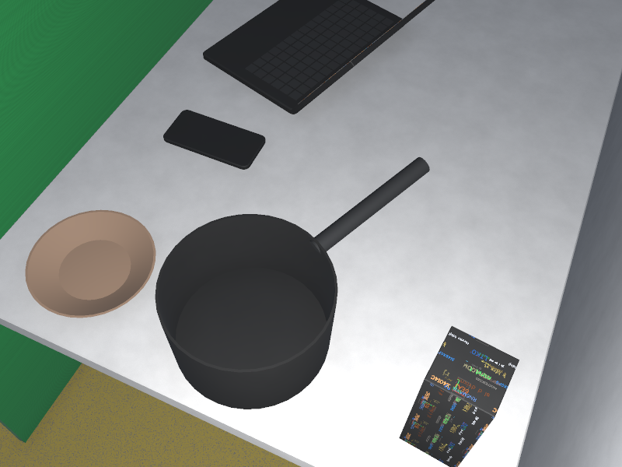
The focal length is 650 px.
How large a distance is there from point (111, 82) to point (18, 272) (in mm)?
697

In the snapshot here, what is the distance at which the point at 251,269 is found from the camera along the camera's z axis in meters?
0.862

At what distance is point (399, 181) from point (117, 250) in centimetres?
38.6

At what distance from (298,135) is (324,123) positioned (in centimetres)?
4.9

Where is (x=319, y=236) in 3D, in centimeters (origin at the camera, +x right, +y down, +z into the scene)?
(1.0, 0.3, 76.1)

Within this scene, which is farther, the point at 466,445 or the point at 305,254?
the point at 305,254

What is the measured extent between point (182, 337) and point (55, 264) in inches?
8.01

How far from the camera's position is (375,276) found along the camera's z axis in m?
0.866

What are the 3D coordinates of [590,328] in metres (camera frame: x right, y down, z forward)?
(0.370, 0.125, 0.865)

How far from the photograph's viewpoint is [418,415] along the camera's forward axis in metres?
0.668

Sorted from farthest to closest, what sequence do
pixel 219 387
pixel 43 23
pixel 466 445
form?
pixel 43 23 → pixel 219 387 → pixel 466 445

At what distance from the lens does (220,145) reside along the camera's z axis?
0.981m

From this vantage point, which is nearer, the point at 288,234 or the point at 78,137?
the point at 288,234

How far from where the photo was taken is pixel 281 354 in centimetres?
79.4

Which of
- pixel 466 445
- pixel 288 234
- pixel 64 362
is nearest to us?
pixel 466 445

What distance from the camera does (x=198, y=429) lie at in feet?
5.502

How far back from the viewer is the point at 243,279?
85.4 cm

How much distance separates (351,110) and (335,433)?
517 millimetres

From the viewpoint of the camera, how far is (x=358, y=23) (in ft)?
3.759

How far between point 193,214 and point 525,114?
0.549m

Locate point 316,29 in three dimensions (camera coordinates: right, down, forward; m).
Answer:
(0.009, -0.352, 1.133)

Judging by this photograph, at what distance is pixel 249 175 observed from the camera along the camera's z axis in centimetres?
96.0
